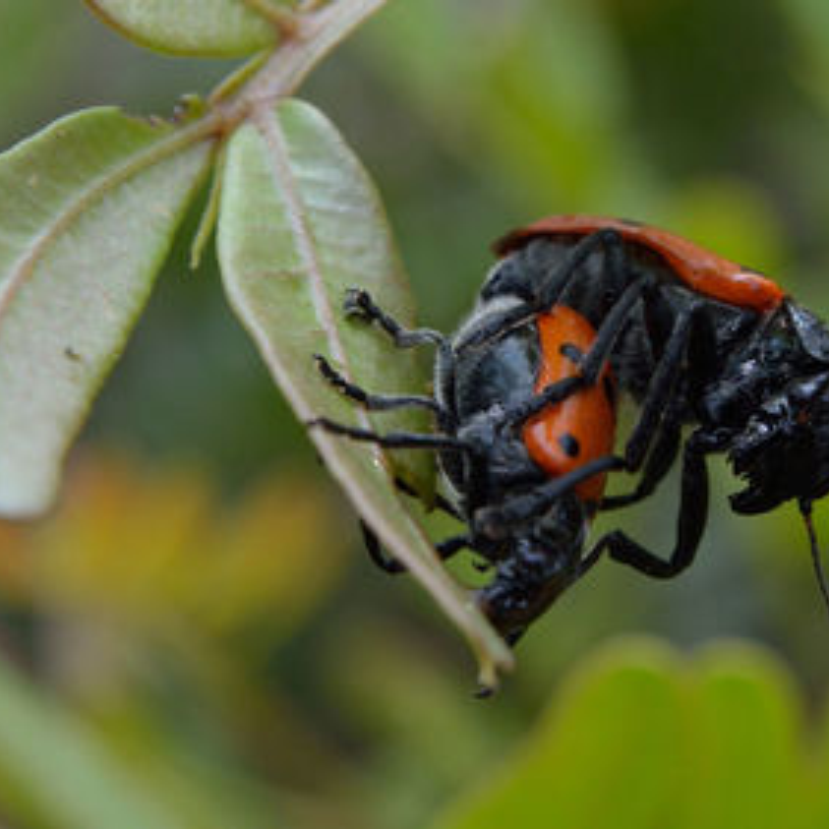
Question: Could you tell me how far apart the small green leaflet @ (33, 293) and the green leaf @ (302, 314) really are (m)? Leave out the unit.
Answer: 0.008

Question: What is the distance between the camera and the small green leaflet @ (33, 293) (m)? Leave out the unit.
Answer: 0.082

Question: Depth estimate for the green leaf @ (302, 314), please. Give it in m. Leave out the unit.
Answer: 0.086

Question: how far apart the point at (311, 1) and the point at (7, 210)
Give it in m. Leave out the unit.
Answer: 0.013

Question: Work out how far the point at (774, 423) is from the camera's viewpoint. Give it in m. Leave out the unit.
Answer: 0.106

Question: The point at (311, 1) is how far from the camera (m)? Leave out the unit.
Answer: 0.089

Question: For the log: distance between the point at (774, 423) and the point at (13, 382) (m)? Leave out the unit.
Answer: 0.035

